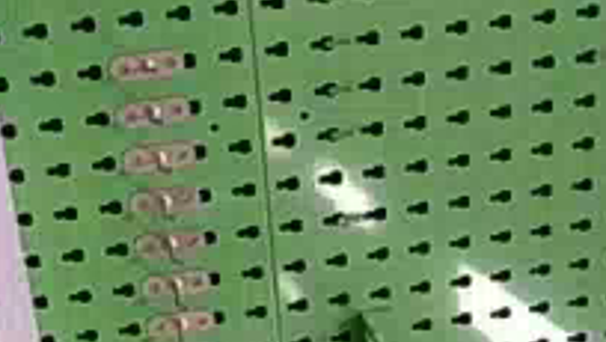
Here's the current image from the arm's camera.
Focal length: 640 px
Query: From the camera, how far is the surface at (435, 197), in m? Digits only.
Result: 0.772
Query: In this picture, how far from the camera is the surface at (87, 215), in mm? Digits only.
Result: 674
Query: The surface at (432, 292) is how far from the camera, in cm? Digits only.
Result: 80.1
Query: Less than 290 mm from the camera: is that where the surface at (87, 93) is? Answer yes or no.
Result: No.
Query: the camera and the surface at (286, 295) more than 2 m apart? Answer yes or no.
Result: No.
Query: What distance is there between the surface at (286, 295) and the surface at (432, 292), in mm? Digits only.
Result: 175
